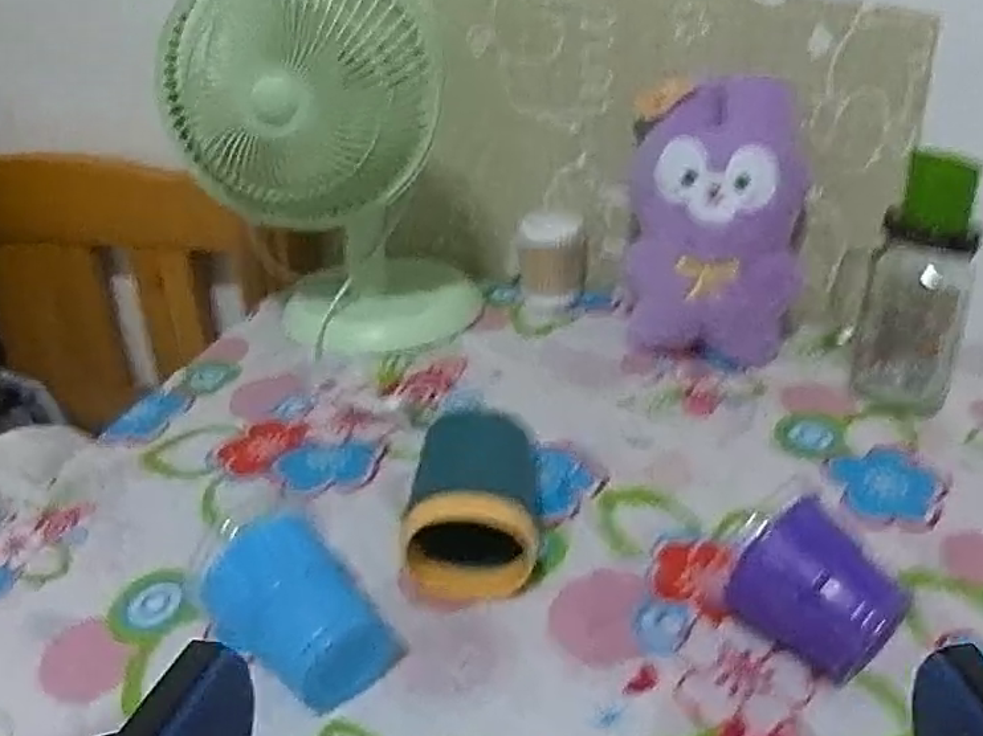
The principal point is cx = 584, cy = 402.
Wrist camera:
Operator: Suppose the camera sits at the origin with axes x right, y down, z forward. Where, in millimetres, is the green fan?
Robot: (-187, -242, 478)
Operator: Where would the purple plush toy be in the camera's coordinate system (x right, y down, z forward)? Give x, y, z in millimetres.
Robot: (109, -192, 595)
